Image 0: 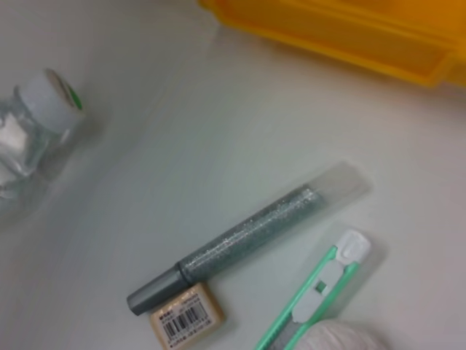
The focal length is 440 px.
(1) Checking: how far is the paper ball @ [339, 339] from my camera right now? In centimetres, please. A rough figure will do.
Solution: roughly 19 cm
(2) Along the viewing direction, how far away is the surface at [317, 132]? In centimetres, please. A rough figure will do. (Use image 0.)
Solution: roughly 23 cm
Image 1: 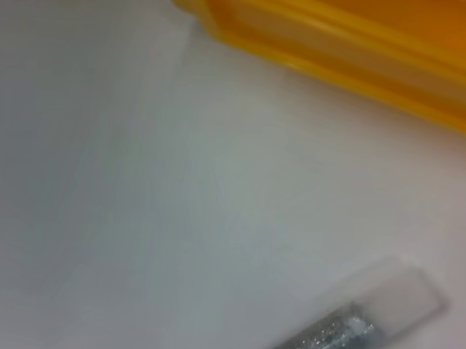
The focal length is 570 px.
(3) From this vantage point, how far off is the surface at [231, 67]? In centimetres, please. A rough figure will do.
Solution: roughly 19 cm
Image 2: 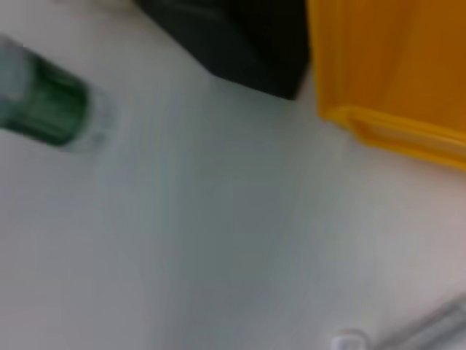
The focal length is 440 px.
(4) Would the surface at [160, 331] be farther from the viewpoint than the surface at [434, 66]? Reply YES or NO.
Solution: YES
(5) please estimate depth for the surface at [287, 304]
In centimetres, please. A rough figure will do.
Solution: roughly 26 cm
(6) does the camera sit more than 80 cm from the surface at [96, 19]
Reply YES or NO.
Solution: NO
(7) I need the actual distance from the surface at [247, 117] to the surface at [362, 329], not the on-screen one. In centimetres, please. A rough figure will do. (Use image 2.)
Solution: roughly 15 cm
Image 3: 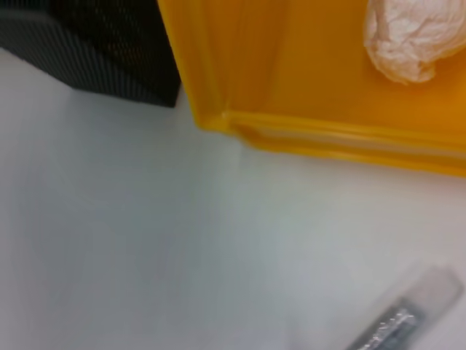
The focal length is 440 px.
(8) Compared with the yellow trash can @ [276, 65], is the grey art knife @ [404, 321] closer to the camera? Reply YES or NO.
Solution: YES
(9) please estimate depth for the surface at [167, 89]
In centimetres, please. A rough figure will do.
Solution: roughly 24 cm
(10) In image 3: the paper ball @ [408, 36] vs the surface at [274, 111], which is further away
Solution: the surface at [274, 111]
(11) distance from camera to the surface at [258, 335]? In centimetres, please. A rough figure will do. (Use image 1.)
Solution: roughly 19 cm
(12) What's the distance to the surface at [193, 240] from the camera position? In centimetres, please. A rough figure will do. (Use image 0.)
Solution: roughly 23 cm
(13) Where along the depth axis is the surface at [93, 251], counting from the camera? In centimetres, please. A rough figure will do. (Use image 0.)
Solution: roughly 24 cm
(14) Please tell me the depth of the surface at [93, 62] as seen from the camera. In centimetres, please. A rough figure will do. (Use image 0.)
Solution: roughly 27 cm
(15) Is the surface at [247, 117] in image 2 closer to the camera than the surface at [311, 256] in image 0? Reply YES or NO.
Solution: NO
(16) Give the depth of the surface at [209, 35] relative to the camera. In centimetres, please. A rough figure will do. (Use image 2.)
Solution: roughly 23 cm
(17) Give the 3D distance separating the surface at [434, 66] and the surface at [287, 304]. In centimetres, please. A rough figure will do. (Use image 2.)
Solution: roughly 16 cm
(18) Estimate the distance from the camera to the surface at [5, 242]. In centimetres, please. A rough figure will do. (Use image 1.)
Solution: roughly 19 cm
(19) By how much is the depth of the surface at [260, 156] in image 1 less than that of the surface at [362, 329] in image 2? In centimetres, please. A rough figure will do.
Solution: 5 cm
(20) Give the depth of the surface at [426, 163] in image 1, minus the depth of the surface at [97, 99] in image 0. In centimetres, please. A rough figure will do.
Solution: -8 cm
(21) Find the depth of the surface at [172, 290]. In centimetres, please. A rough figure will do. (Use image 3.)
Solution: roughly 24 cm
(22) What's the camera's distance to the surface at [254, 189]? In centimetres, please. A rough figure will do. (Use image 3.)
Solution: roughly 23 cm
